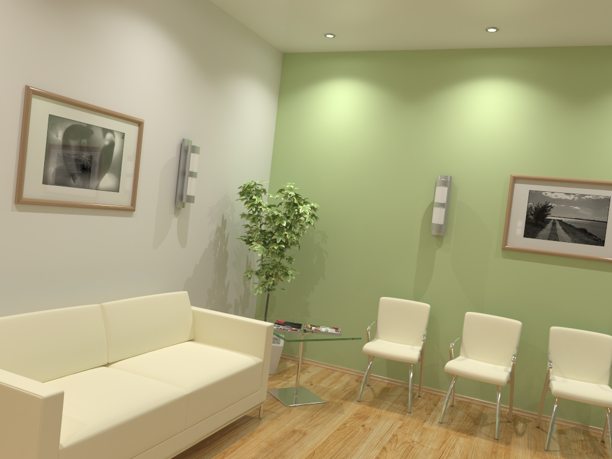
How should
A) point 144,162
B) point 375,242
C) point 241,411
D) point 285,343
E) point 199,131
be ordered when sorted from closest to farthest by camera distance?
point 241,411, point 144,162, point 199,131, point 375,242, point 285,343

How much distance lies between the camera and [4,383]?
7.55ft

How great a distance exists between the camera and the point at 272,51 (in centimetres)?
566

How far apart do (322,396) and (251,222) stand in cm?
172

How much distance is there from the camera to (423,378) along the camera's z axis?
5.20 meters

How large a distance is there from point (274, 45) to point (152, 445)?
4224 mm

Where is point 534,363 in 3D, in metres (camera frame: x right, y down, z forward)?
(2.07, 1.22, 4.80)

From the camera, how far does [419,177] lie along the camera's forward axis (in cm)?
525

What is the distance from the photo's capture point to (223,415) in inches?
140

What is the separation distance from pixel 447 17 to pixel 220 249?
9.56ft

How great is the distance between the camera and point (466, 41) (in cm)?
489

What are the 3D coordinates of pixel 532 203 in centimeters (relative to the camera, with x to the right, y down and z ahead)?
(206, -24, 483)

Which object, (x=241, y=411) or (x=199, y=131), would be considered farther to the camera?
(x=199, y=131)

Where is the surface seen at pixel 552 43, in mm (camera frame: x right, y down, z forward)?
(2185, -1650, 4698)

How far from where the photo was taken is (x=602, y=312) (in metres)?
4.59

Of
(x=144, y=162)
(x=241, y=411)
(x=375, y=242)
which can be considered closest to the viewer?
(x=241, y=411)

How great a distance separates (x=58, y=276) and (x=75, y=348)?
1.88 ft

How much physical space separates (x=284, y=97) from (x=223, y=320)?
281 cm

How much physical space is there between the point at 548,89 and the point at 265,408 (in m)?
3.73

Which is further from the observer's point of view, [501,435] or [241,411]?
[501,435]

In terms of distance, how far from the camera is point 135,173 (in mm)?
3997

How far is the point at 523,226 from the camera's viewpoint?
4.85m
